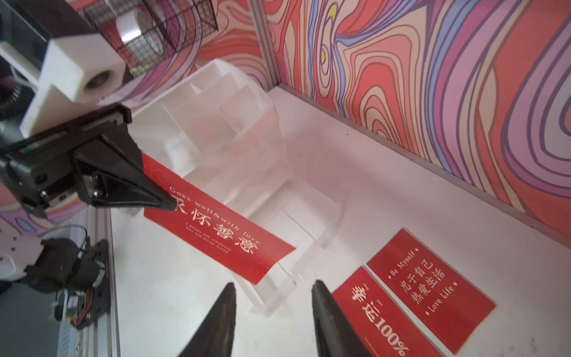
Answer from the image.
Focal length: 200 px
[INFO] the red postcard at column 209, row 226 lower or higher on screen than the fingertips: higher
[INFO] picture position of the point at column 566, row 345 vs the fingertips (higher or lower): lower
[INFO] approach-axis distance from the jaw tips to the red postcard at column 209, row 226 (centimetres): 9.5
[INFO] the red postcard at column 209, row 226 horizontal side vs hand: left
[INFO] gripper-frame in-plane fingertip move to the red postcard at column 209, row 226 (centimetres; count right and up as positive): (-6.8, -4.1)
